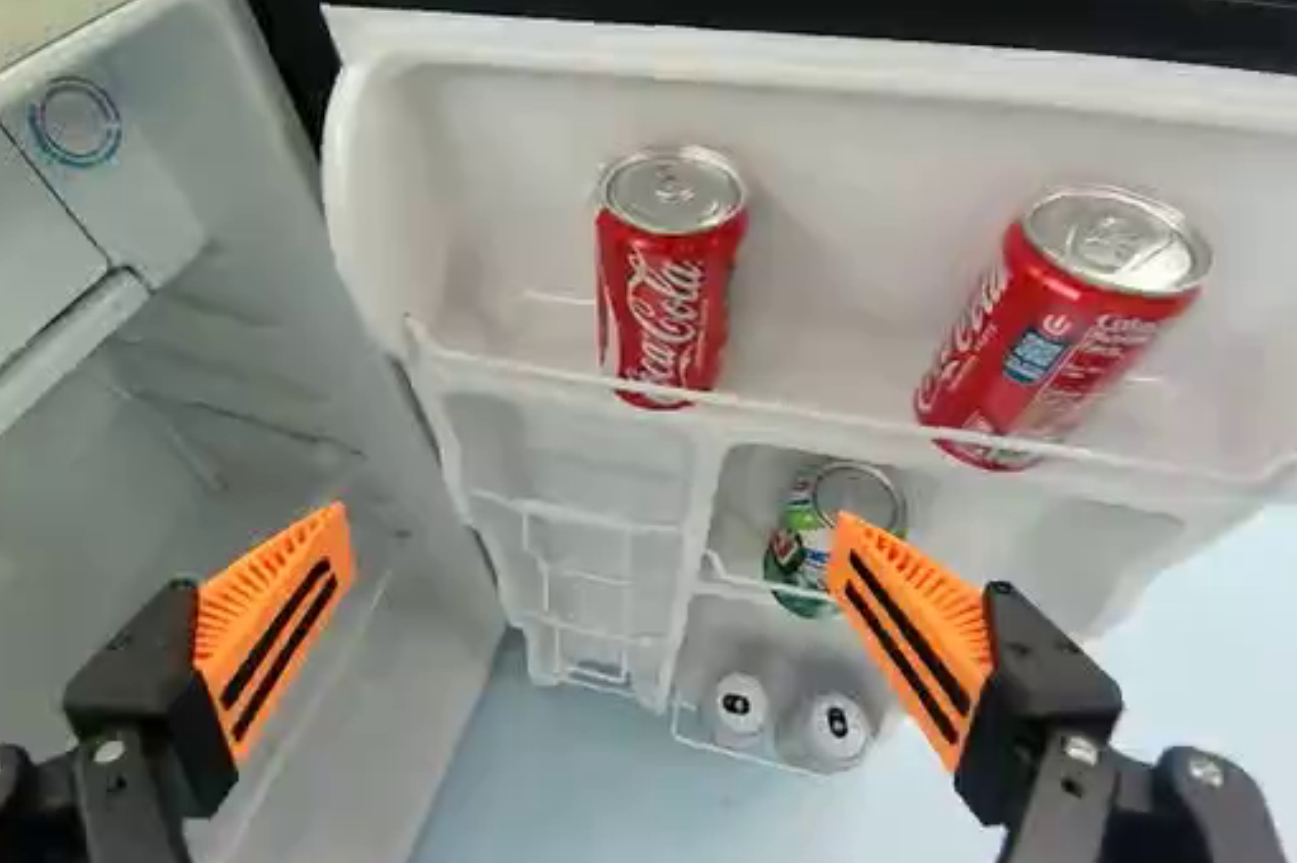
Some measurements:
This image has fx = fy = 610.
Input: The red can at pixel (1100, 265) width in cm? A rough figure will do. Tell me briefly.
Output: About 5 cm.
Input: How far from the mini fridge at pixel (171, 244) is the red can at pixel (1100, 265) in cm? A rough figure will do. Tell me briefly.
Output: Roughly 42 cm in a straight line.
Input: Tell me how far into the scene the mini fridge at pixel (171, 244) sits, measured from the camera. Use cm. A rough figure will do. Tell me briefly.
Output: The camera is 33 cm from the mini fridge at pixel (171, 244).
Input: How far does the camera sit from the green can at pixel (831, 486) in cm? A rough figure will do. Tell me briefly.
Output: 34 cm from the camera.
